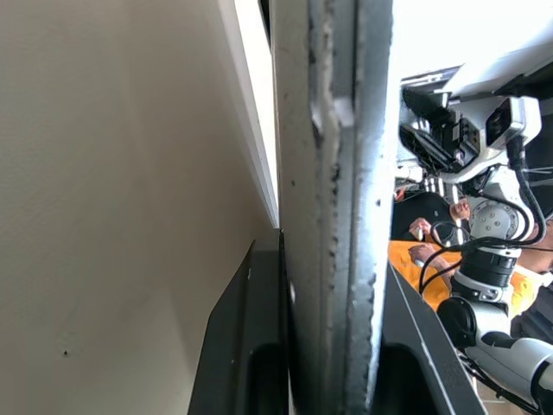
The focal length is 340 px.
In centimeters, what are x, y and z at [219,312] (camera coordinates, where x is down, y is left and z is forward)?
(2.1, 1.1, 6.6)

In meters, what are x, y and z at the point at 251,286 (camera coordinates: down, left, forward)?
(0.016, 0.005, 0.069)

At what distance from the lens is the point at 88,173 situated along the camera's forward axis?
8.6cm

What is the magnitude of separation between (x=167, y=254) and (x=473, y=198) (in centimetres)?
40.5

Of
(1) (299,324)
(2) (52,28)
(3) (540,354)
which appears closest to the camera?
(1) (299,324)

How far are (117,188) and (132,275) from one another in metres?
0.02

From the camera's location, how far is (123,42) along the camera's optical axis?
0.11 metres

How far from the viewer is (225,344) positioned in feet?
0.20

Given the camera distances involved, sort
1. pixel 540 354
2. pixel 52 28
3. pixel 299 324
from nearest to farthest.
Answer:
pixel 299 324 → pixel 52 28 → pixel 540 354

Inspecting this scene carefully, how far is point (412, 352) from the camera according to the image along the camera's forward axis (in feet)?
0.20

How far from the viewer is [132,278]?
8.8 cm

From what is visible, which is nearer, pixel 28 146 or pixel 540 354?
pixel 28 146

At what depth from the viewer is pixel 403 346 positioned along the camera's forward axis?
61mm

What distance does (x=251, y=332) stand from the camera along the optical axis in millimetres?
61

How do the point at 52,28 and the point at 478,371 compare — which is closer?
the point at 52,28

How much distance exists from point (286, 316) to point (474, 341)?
408 millimetres

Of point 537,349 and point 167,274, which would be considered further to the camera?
point 537,349

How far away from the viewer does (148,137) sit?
4.17 inches

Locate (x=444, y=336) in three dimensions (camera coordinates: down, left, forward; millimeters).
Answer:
(25, -32, 65)

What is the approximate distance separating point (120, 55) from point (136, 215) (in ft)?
0.17

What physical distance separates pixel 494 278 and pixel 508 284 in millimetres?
19

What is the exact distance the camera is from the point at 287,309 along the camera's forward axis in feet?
0.21
